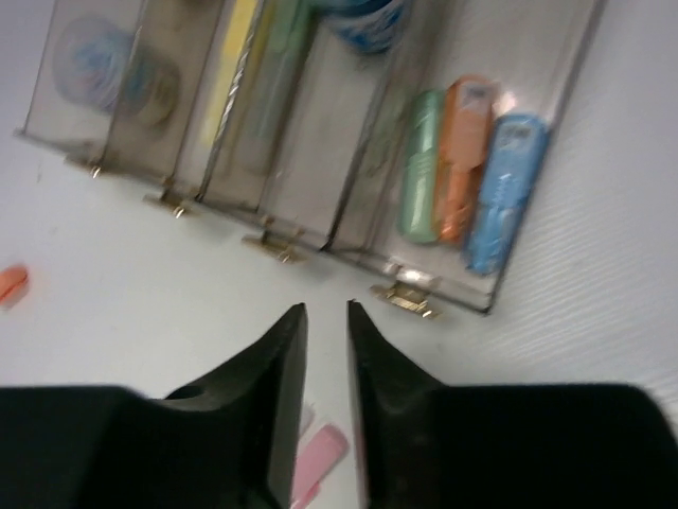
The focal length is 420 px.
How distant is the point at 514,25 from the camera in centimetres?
22.8

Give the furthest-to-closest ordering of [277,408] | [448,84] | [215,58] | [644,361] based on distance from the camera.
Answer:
[215,58] → [448,84] → [644,361] → [277,408]

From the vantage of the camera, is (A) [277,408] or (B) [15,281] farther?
(B) [15,281]

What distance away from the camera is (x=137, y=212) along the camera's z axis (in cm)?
32.4

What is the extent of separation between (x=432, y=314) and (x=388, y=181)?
0.091m

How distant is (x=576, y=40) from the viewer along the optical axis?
21.8 cm

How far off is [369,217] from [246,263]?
9.4 cm

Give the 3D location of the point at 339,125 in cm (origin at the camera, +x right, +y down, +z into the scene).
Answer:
(-0.1, -8.3, 26.5)

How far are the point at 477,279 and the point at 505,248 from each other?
0.023 meters

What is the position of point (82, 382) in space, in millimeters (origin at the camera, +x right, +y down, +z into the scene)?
(-215, 104, 344)

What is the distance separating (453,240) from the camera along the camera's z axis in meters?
0.224

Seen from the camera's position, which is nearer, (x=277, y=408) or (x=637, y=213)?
(x=277, y=408)

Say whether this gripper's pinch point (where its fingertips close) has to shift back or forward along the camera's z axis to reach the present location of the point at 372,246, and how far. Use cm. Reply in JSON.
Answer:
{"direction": "forward", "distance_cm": 10.7}

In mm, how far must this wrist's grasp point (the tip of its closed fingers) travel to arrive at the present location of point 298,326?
30

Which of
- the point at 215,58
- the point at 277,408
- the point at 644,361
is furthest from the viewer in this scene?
the point at 215,58

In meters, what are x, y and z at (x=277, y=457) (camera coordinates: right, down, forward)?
(-0.011, 0.035, 0.074)

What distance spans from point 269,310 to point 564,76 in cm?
22.0

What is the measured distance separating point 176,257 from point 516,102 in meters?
0.248

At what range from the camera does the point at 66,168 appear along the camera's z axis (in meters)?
0.353

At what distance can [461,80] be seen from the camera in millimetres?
220

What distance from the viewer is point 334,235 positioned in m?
0.199

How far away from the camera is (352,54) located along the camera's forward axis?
0.262 m

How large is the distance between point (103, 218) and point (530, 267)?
1.041 ft

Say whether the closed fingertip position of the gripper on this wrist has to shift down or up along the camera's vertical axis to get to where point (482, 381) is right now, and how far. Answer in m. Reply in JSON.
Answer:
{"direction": "down", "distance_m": 0.050}

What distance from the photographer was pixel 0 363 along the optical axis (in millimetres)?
381

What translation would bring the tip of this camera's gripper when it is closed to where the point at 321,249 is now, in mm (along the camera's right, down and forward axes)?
(-4, -23, 51)

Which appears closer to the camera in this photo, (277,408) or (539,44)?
(277,408)
